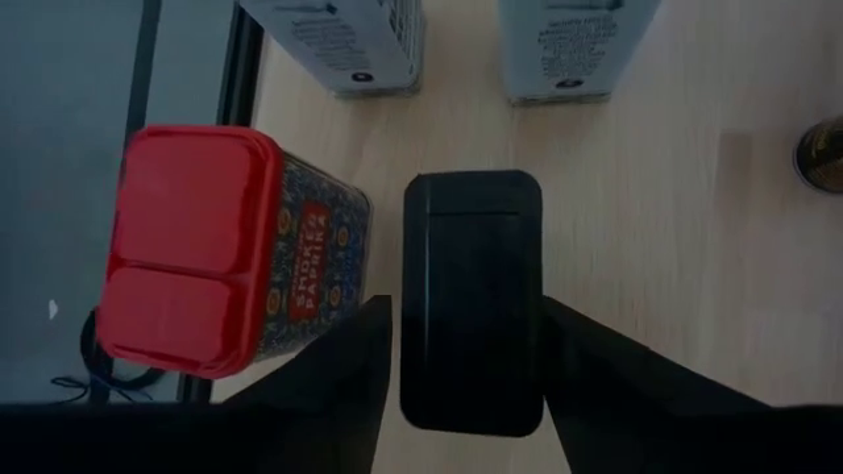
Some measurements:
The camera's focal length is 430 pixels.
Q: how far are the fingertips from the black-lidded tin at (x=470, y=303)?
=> Around 0.02 m.
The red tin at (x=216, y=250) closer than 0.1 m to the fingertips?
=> Yes.
